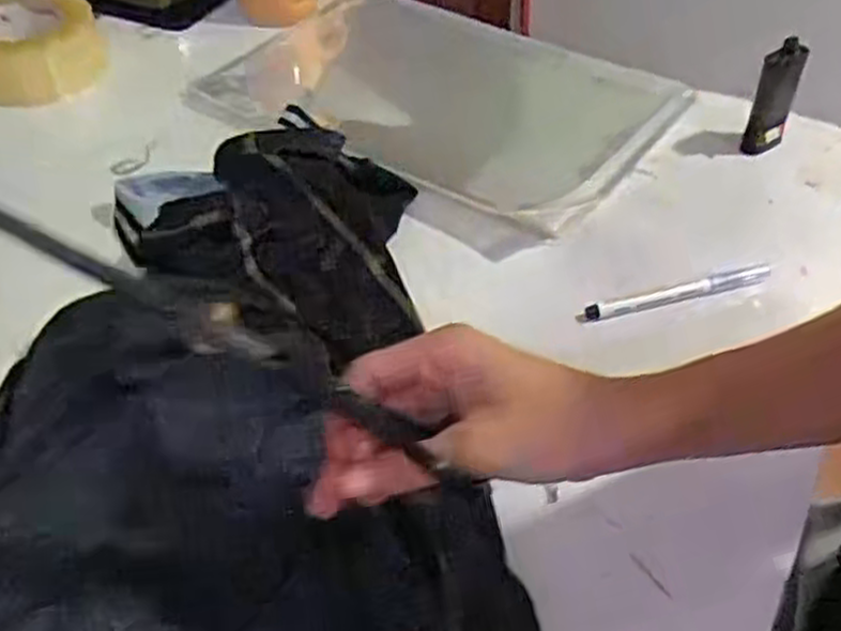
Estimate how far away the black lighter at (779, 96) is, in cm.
68.6
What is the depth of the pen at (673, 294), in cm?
59.1
